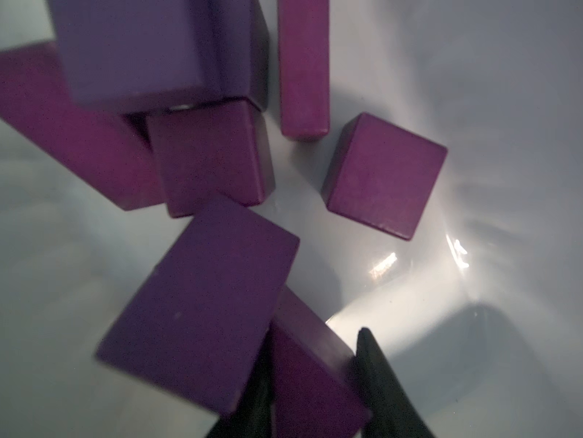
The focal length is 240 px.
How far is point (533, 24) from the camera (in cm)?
5.3
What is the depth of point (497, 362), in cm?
10.7
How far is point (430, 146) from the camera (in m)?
0.073
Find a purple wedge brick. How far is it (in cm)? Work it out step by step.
Pixel: (303, 15)
Endpoints: (280, 70), (329, 70)
Apparent size = 329 − 280 = 49 px
Real size ≈ 1.4 cm
Distance from the camera = focal length × real size ÷ apparent size = 240 × 1.4 ÷ 49 = 6.9 cm
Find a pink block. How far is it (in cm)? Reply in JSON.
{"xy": [386, 163], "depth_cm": 7.3}
